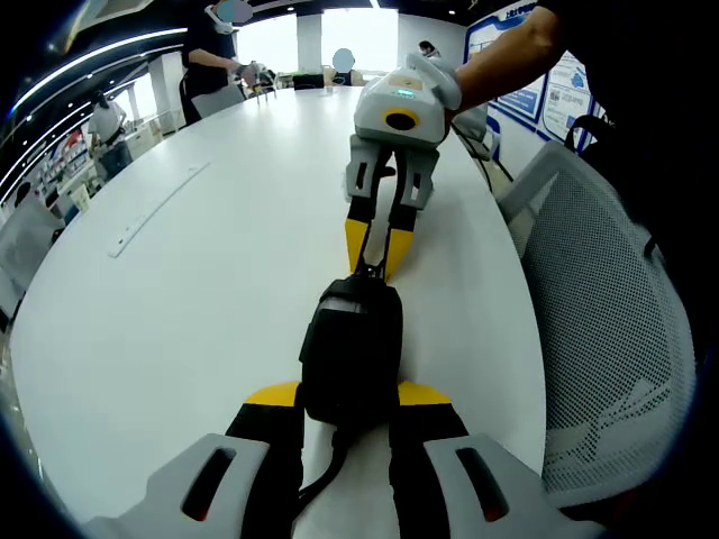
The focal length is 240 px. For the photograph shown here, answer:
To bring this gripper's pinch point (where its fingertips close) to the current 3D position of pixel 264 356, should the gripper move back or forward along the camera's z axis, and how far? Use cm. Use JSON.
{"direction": "forward", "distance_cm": 6.1}

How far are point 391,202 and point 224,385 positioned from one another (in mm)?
292

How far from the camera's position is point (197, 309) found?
0.651 feet

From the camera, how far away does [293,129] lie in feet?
1.795

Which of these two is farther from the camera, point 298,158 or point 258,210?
point 298,158

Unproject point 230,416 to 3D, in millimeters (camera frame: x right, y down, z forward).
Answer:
(-96, 109, 141)

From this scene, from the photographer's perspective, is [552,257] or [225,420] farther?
[552,257]

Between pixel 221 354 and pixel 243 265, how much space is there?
10.1 centimetres

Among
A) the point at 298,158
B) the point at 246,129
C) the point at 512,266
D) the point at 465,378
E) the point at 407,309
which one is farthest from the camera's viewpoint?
the point at 246,129

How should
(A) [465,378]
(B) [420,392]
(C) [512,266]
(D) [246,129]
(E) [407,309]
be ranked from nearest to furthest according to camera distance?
1. (B) [420,392]
2. (A) [465,378]
3. (E) [407,309]
4. (C) [512,266]
5. (D) [246,129]

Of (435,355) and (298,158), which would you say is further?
(298,158)

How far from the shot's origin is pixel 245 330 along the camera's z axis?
0.621 ft

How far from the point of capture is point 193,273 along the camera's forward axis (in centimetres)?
22.6

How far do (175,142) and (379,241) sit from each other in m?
0.955

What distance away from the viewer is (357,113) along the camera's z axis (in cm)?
15.7

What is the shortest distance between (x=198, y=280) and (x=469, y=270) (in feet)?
0.988

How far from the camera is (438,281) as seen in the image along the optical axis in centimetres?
23.2

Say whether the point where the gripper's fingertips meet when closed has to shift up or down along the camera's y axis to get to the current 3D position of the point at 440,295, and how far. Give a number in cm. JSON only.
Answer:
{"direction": "up", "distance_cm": 3.7}

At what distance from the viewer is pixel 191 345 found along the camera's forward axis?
174 mm

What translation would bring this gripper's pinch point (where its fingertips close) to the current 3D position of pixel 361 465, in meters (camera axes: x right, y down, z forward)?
(0.001, 0.072, 0.008)

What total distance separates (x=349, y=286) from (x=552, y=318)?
0.857 feet

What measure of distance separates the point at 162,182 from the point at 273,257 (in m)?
0.439

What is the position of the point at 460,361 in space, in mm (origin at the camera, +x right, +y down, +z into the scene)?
(90, 74, 180)

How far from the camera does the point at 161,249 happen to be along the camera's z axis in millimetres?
249

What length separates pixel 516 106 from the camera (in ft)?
5.460

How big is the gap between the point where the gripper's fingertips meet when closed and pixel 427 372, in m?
0.082

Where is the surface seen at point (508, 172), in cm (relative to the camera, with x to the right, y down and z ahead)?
(175.8, -116.8, 212.0)
